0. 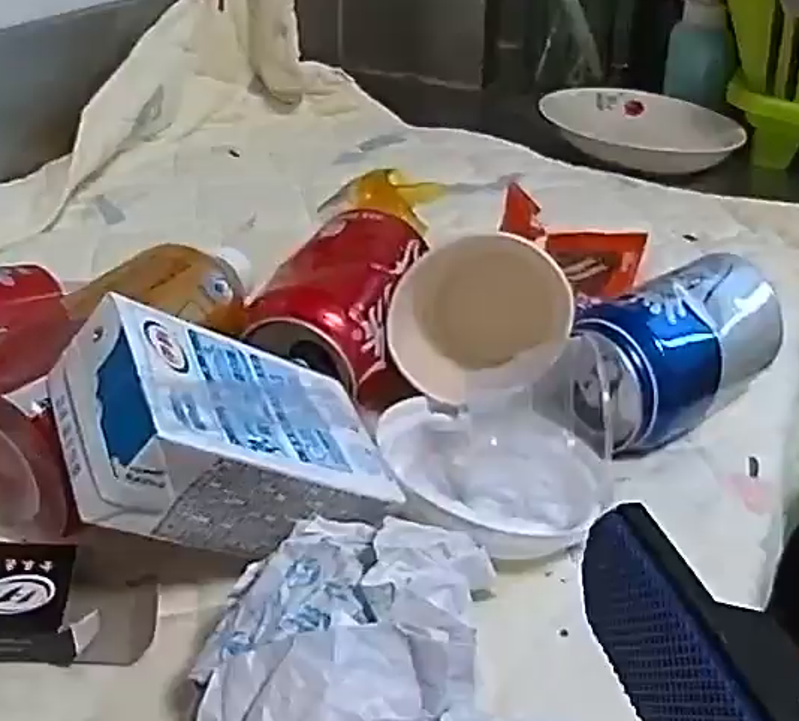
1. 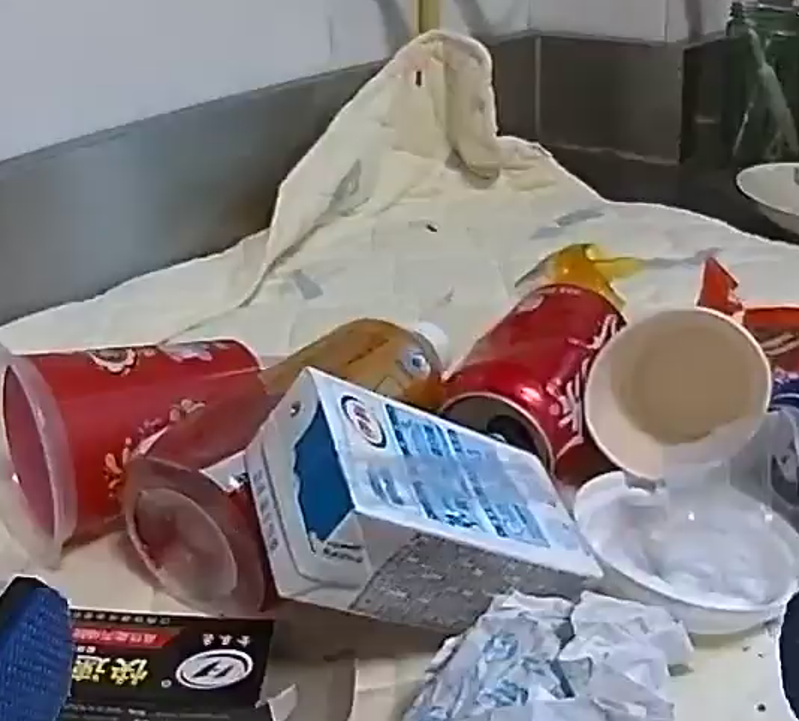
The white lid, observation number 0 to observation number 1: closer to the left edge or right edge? Right edge
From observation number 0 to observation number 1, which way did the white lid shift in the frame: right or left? Right
